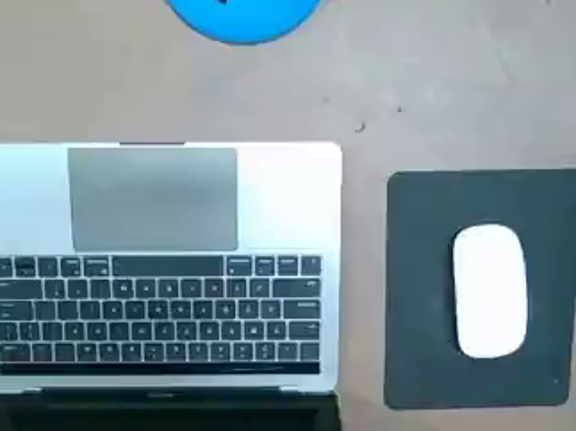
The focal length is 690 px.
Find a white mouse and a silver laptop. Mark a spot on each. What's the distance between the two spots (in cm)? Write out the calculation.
White mouse: pixel (489, 276), depth ≈ 56.1 cm
Silver laptop: pixel (148, 268), depth ≈ 57.4 cm
Gap in the image plane ≈ 27.9 cm
Depth gap = 57.4 - 56.1 = 1.3 cm
Straight-line distance = √(gap in the image plane² + depth gap²) = √(27.9² + 1.3²) = 27.9 cm
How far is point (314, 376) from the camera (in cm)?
59.5
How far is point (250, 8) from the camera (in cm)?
52.8
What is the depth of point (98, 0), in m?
0.536
